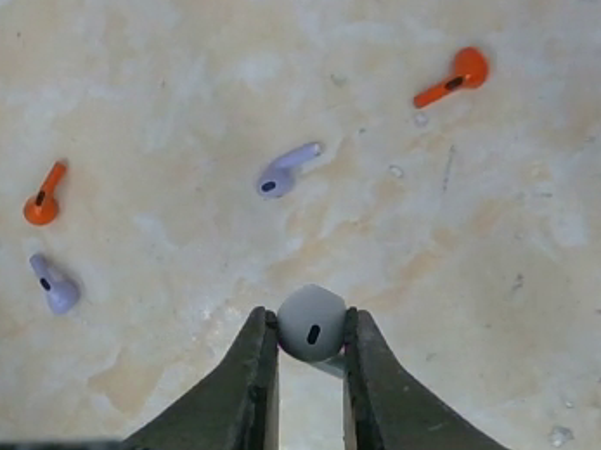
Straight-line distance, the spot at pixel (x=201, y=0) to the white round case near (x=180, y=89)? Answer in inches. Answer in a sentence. There isn't a white round case in this view.
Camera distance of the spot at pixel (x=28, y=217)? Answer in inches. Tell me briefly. Depth: 12.8 inches.
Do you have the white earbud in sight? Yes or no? Yes.
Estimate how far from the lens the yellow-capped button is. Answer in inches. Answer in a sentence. This image doesn't seem to have a yellow-capped button in it.
